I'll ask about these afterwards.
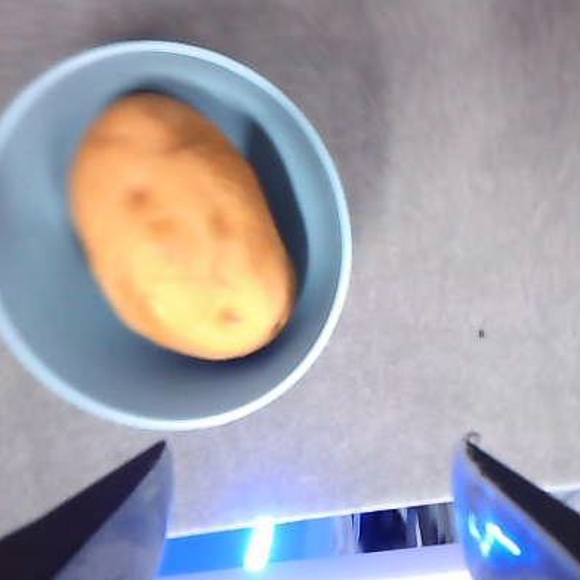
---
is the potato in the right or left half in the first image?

left

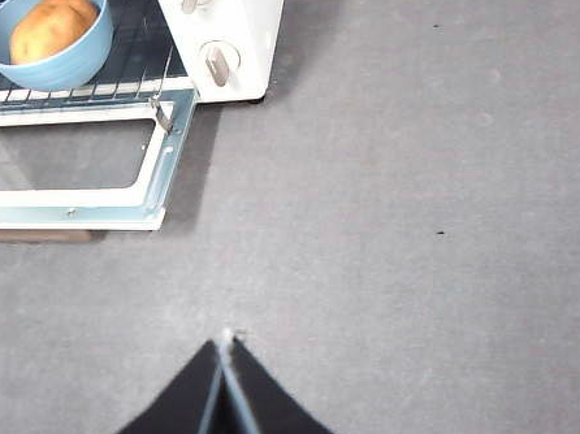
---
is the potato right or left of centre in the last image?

left

